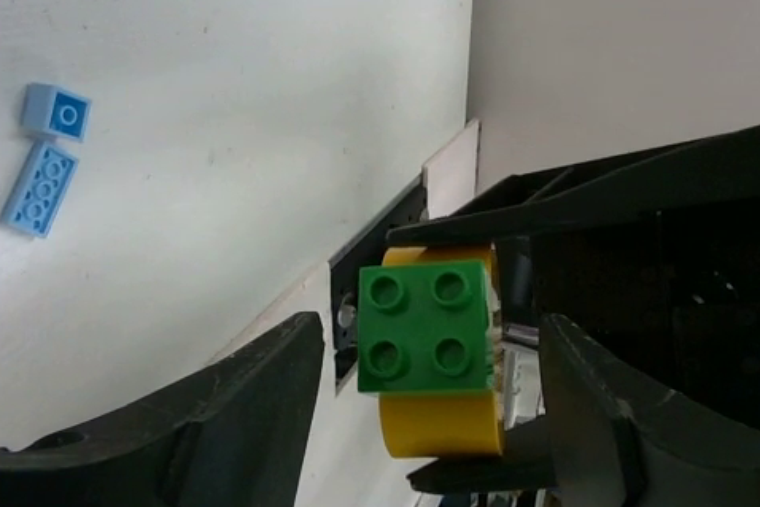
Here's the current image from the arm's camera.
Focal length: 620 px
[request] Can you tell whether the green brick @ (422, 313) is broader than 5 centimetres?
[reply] No.
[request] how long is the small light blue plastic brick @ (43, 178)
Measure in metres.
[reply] 0.032 metres.
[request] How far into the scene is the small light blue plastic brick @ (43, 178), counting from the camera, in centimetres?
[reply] 21.7 centimetres.
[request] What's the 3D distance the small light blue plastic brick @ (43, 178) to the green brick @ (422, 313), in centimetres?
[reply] 15.8 centimetres.
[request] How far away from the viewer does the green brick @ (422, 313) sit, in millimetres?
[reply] 153 millimetres.
